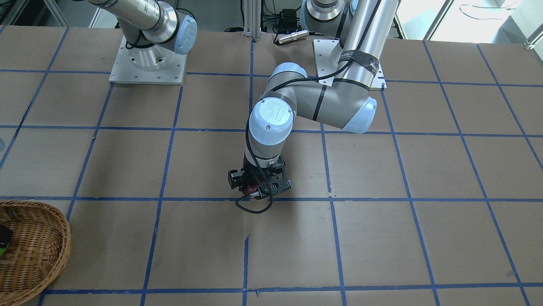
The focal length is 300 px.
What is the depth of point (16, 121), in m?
0.945
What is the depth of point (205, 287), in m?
0.732
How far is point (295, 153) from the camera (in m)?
0.938
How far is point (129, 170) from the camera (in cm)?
87.9
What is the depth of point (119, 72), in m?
1.052
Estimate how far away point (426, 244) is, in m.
0.813
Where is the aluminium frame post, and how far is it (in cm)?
(252, 8), 108.9 cm
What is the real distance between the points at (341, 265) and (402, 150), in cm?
42.8
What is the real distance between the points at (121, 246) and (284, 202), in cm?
44.9
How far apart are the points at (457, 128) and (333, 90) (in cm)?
67.4
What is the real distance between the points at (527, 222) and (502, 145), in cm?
26.4
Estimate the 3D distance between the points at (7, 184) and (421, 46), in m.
1.510
